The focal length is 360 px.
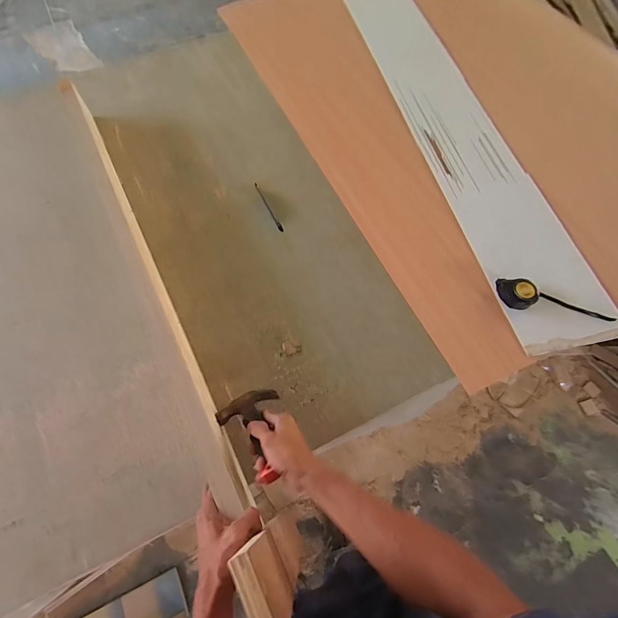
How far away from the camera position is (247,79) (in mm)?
1014

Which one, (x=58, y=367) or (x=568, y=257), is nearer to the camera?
(x=58, y=367)

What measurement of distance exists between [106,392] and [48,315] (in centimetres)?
21.0

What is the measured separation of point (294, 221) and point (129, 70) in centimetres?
69.9

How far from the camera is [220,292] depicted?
756 mm

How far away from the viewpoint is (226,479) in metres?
0.501

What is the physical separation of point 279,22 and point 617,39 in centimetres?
203.7

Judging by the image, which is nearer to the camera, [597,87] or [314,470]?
[314,470]

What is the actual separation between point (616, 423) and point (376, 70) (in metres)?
1.449

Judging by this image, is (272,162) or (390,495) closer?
(272,162)

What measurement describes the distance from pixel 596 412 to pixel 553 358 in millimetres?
236

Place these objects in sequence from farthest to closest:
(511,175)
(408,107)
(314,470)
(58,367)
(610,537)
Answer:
(610,537), (408,107), (511,175), (58,367), (314,470)

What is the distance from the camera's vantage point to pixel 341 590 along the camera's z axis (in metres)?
0.485

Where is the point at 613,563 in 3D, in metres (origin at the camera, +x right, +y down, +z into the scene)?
(0.955, 0.800, 1.142)

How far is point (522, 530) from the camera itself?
1.190m

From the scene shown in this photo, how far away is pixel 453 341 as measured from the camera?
2.233 ft

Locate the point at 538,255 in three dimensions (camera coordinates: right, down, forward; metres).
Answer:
(0.505, -0.118, 0.802)

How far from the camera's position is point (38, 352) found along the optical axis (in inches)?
27.07

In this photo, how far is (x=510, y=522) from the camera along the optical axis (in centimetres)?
120.0

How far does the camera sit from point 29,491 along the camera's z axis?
0.593m

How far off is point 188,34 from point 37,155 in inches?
72.12

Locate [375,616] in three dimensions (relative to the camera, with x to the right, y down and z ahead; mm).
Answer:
(75, 346, 409)

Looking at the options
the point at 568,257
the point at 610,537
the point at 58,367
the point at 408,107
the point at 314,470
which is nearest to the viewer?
the point at 314,470
